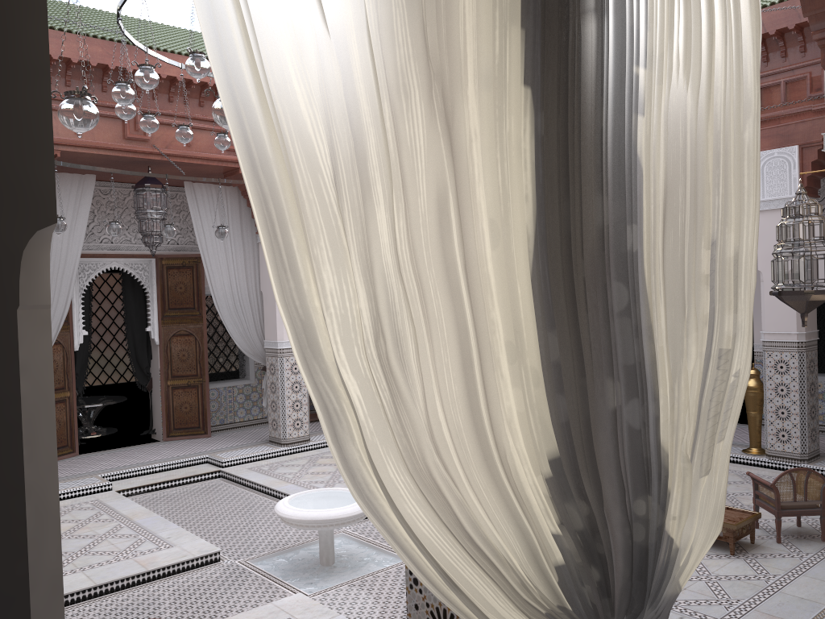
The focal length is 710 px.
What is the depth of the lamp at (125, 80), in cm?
278.0
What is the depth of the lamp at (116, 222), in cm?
377.5
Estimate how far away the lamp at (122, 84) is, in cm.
257.7
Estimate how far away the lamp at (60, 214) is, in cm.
351.0
